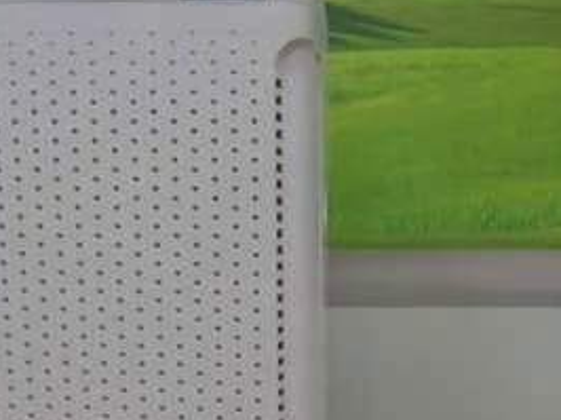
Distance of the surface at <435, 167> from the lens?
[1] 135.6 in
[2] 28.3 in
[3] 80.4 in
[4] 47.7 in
[4]
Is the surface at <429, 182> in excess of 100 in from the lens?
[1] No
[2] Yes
[1]
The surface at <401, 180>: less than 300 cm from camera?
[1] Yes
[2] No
[1]
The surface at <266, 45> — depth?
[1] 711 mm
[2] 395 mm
[1]
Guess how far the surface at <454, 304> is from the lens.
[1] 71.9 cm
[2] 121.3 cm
[2]
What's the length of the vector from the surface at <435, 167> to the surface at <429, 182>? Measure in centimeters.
2.3 cm
